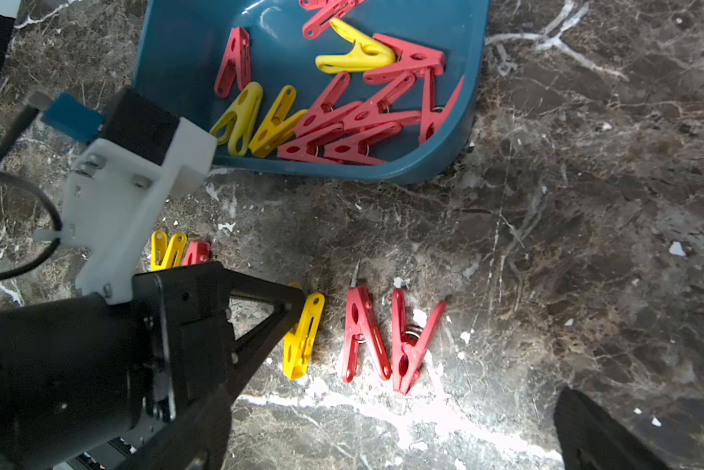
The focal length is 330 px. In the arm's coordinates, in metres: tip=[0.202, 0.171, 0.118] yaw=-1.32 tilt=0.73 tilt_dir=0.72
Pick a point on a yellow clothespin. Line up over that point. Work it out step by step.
Yellow clothespin: at (370, 55)
Where the gripper would land: (461, 338)
Error right in the image ≈ -0.055 m
Error up in the image ≈ 0.177 m
Image right, in the arm's axes = (cos(yaw), sin(yaw)) = (cos(-1.32), sin(-1.32)) = (0.248, -0.969)
Image up, in the arm's axes = (-sin(yaw), cos(yaw)) = (0.969, 0.248)
Move = error right × image right + error up × image up = -0.055 × (0.248, -0.969) + 0.177 × (0.969, 0.248) = (0.158, 0.097) m
Target = tip + move = (0.202, 0.171) + (0.158, 0.097) = (0.360, 0.268) m
Length of the move = √(0.158² + 0.097²) = 0.185 m
Lined up to begin with (within 0.02 m)? 0.185 ≥ 0.02, so no
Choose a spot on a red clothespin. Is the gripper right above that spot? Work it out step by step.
Red clothespin: at (409, 348)
Where the gripper would land: (461, 338)
Error right in the image ≈ -0.028 m
Error up in the image ≈ -0.005 m
Image right, in the arm's axes = (cos(yaw), sin(yaw)) = (cos(-1.32), sin(-1.32)) = (0.248, -0.969)
Image up, in the arm's axes = (-sin(yaw), cos(yaw)) = (0.969, 0.248)
Move = error right × image right + error up × image up = -0.028 × (0.248, -0.969) + (-0.005) × (0.969, 0.248) = (-0.012, 0.026) m
Target = tip + move = (0.202, 0.171) + (-0.012, 0.026) = (0.190, 0.197) m
Length of the move = √((-0.012)² + 0.026²) = 0.029 m
Lined up (within 0.02 m)? 0.029 ≥ 0.02, so no
